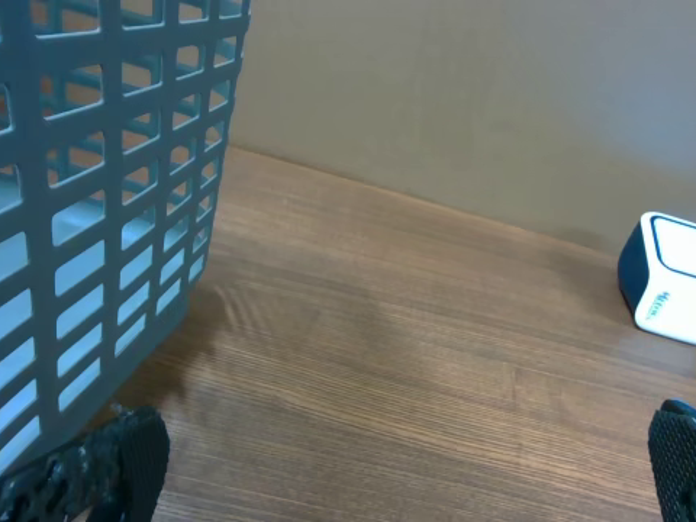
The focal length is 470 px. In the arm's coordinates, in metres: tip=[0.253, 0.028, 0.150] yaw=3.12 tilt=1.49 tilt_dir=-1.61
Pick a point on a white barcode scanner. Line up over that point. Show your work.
White barcode scanner: at (676, 289)
Spot straight below the gripper: below the picture
Offset right in the picture: about 0.291 m
Offset up in the picture: about 0.314 m
Picture right, in the arm's axes = (cos(yaw), sin(yaw)) = (cos(3.12), sin(3.12)) = (-1.000, 0.022)
Picture up, in the arm's axes = (-sin(yaw), cos(yaw)) = (-0.022, -1.000)
Move = offset right * picture right + offset up * picture up = 0.291 * (-1.000, 0.022) + 0.314 * (-0.022, -1.000) = (-0.298, -0.308) m
New position = tip + move = (0.253, 0.028) + (-0.298, -0.308) = (-0.045, -0.280) m
Distance to move = sqrt((-0.298)^2 + (-0.308)^2) = 0.429 m
Lined up to begin with (within 0.02 m)? 0.429 >= 0.02, so no
